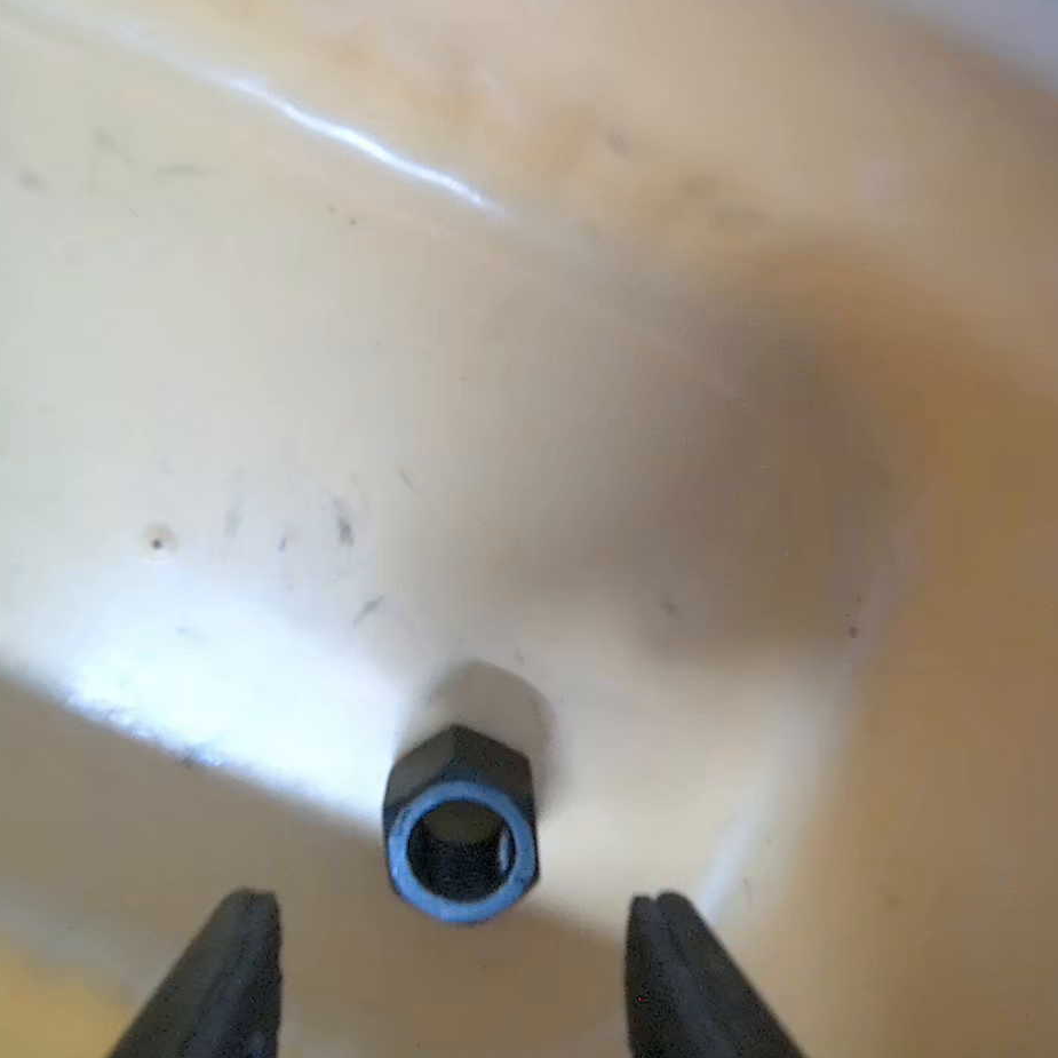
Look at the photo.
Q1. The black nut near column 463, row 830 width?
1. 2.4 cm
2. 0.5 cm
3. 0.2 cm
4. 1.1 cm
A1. 1.

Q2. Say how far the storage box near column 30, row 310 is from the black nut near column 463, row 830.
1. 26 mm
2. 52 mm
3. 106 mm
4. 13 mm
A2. 3.

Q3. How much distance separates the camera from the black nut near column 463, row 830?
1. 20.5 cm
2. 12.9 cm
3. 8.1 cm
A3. 2.

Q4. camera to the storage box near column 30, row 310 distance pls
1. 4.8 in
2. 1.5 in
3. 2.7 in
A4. 1.

